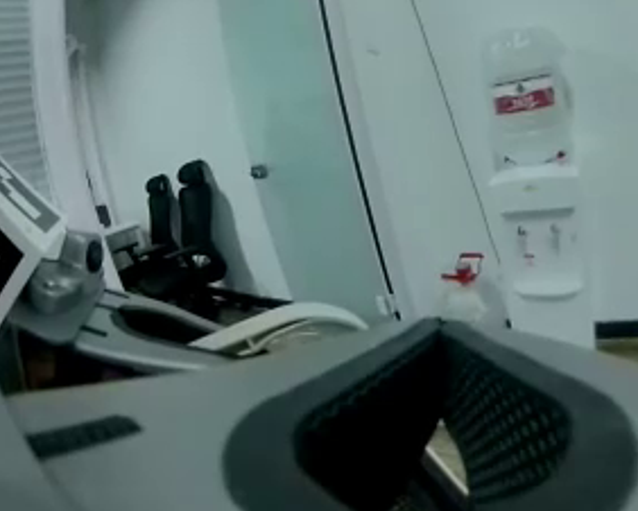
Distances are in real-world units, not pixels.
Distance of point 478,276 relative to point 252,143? approx 1.26 m
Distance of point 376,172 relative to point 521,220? approx 0.56 m
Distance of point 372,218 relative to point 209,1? approx 1.59 m
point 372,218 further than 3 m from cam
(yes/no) no
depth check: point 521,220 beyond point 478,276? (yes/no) no
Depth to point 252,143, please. Its depth is about 1.74 m.
